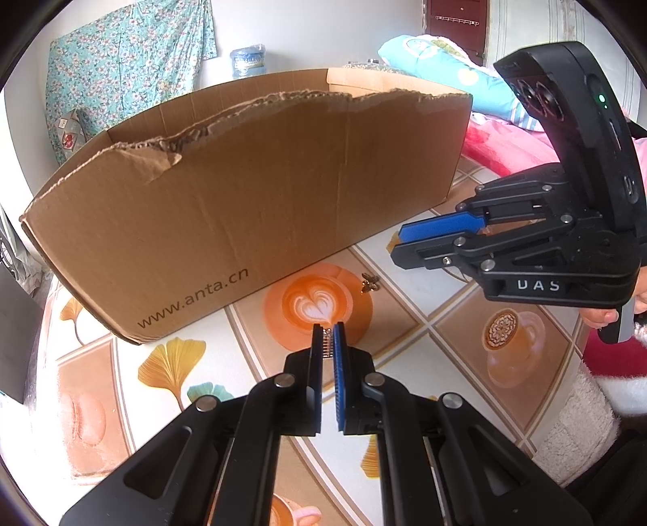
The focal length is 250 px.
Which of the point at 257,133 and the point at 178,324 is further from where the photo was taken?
the point at 178,324

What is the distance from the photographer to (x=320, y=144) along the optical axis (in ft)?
0.354

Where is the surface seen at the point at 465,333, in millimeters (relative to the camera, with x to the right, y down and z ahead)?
(88, 37, 134)

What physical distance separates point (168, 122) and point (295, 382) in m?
0.296

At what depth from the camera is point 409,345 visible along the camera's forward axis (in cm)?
13.1

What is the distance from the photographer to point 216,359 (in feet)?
0.414

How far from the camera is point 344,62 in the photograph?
1625mm

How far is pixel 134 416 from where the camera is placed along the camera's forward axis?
0.096 metres

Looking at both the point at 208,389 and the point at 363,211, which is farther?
the point at 363,211

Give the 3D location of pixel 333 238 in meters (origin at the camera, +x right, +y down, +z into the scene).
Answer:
(0.006, -0.024, 0.164)

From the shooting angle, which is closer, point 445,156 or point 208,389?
point 208,389

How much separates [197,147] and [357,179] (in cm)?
9.1

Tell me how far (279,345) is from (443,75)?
0.743 meters

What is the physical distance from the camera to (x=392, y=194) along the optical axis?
16.7 centimetres

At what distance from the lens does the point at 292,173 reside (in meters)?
0.112

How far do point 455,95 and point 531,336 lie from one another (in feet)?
0.594

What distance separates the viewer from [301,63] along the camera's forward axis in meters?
1.482

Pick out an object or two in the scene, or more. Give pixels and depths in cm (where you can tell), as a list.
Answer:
- small gold trinket (327, 345)
- large brown cardboard box (242, 195): 10.5 cm
